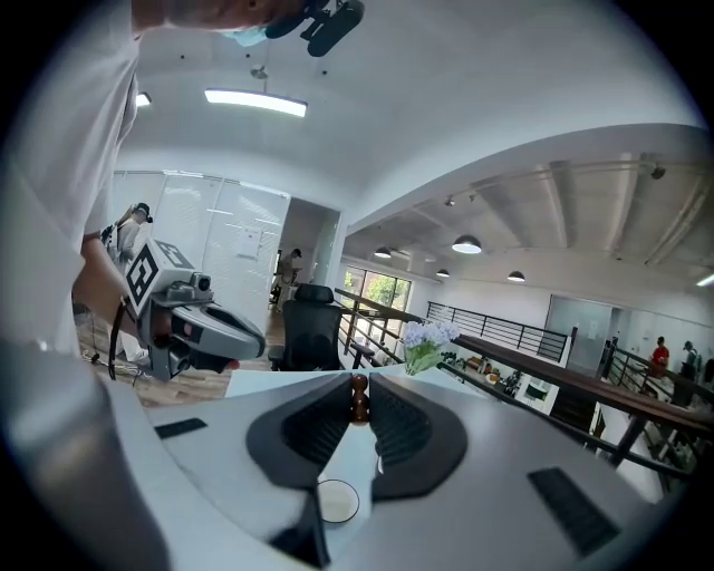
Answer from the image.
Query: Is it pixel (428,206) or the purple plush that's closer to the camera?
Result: The camera can't see the purple plush from here.
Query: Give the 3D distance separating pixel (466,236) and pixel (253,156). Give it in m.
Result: 3.71 m.
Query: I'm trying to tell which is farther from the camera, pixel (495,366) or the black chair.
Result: Pixel (495,366).
